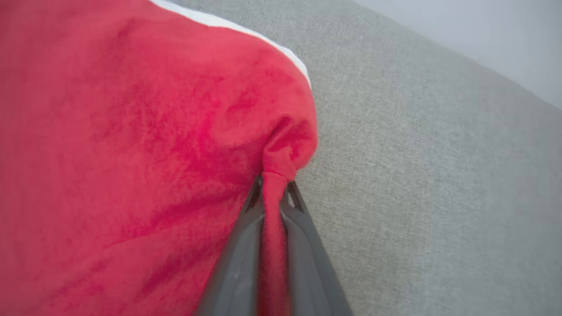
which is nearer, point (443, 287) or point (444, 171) point (443, 287)
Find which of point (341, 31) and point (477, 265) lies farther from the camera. point (341, 31)
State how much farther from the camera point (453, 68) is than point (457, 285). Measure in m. 0.062
